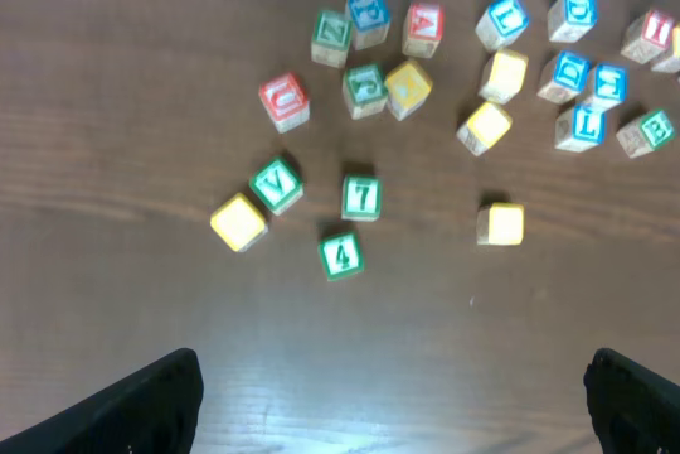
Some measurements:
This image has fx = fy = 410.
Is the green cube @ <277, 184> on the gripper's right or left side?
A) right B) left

B

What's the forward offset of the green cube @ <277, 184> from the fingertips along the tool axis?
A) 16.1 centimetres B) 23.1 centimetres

B

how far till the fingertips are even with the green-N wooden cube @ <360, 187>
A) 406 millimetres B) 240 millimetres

B

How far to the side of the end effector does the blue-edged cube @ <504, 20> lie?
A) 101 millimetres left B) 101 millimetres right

B

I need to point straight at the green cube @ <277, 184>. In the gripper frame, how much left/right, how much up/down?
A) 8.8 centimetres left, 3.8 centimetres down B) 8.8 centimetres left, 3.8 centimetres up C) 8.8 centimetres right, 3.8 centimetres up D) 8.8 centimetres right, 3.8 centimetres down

A

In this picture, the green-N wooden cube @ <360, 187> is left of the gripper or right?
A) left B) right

A

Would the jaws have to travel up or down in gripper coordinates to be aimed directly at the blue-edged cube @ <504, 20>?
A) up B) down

A

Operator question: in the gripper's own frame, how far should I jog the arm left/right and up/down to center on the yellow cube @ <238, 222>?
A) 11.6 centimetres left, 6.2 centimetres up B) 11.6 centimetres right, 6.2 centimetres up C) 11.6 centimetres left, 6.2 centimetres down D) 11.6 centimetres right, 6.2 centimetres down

C

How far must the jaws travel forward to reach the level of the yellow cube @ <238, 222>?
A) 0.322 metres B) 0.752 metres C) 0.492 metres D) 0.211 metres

D

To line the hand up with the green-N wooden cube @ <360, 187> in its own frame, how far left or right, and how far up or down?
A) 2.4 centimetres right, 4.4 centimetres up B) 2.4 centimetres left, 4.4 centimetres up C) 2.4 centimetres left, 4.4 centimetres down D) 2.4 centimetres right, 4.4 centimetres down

C

